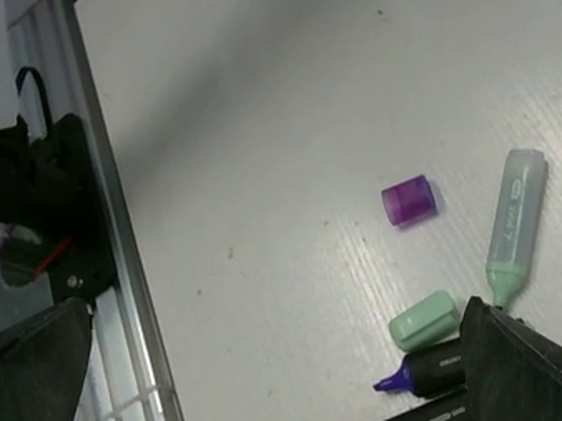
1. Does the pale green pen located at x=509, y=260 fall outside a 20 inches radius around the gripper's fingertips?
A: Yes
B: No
B
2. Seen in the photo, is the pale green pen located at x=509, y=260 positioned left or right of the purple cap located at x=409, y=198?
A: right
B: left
A
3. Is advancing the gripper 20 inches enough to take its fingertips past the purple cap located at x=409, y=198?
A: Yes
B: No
A
